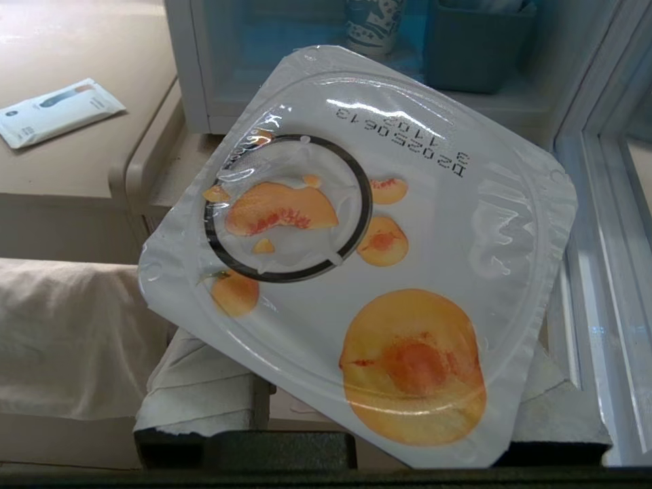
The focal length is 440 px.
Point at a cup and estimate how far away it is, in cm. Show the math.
Pixel: (363, 26)
Edge pixels: (346, 28), (398, 28)
Span in the image = 398 − 346 = 52 px
Real span ≈ 5.3 cm
Distance from the camera = focal length × real span ÷ span in the image = 440 × 5.3 ÷ 52 = 44.8 cm
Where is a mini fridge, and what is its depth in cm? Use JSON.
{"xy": [628, 335], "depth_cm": 22.1}
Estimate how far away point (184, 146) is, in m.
0.449
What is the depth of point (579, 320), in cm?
24.4
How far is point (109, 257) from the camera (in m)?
0.464
